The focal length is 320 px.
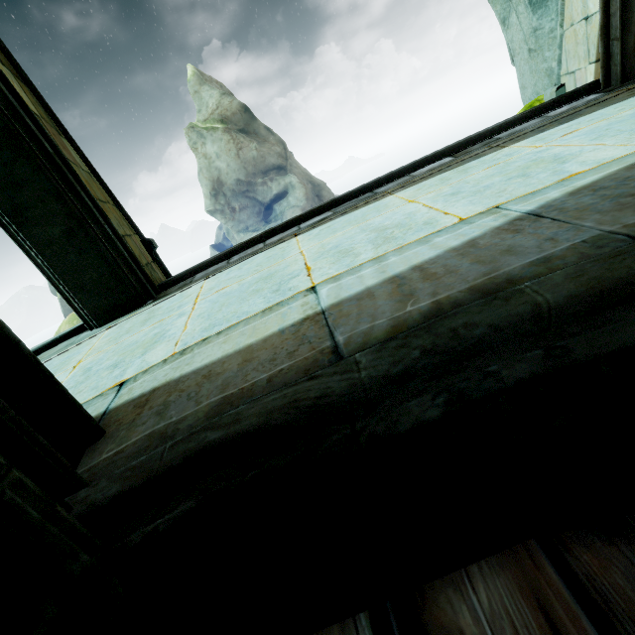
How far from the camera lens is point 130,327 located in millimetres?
2570

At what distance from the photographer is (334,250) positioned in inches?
75.4

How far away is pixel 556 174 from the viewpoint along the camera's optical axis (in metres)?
1.41

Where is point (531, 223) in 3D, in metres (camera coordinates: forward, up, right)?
(1.06, 0.31, 0.71)

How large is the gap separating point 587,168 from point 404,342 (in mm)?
1316

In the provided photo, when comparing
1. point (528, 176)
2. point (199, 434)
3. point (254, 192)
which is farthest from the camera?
point (254, 192)

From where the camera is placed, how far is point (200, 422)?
0.85m

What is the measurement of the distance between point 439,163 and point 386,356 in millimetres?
3469

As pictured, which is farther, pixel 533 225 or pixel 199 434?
pixel 533 225

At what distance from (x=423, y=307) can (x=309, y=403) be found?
1.48ft

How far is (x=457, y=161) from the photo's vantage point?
9.70 ft

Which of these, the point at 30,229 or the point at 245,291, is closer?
the point at 245,291

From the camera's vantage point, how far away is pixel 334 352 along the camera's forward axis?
87 cm

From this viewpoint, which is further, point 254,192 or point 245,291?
point 254,192

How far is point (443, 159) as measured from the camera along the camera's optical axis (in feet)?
11.6

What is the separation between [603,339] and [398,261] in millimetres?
825

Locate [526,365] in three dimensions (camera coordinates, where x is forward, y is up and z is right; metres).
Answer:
(0.53, -0.08, 0.35)

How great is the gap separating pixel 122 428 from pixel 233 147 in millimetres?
45464

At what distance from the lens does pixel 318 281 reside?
4.93 feet

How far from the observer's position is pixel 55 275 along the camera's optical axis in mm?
3131

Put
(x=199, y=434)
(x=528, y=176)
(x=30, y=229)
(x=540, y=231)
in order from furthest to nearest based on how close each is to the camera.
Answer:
(x=30, y=229) → (x=528, y=176) → (x=540, y=231) → (x=199, y=434)

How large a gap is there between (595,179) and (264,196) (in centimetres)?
4382

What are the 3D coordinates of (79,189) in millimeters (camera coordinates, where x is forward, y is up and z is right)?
(3162, 1280, -2367)
